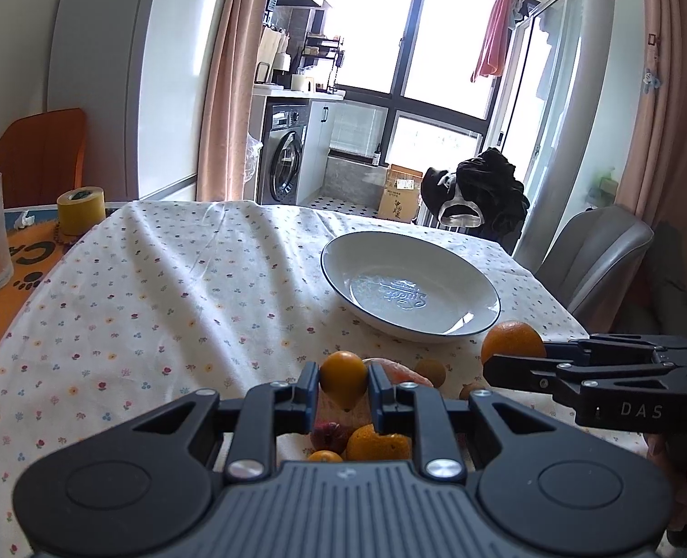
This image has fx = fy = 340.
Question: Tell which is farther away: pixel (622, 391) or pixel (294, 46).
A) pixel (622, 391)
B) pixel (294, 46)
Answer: B

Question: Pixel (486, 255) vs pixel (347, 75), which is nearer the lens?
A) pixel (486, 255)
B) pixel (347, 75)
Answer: A

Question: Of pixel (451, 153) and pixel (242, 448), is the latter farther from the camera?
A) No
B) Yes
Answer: A

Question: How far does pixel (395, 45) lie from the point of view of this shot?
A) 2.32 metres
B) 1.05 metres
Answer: A

